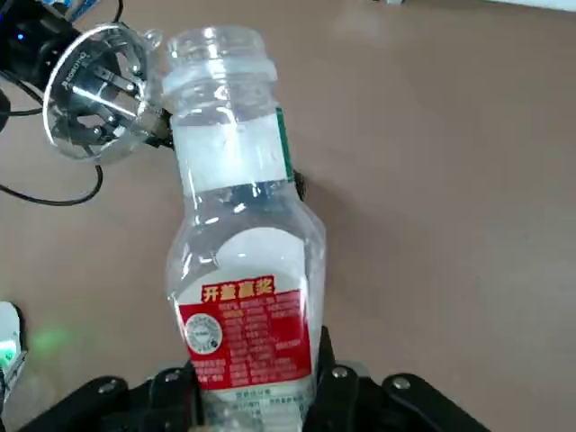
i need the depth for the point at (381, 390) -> around 10.5 centimetres
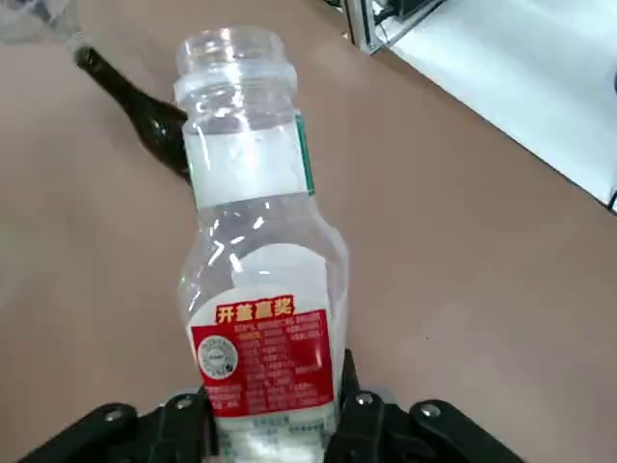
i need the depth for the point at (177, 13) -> around 85.9 centimetres
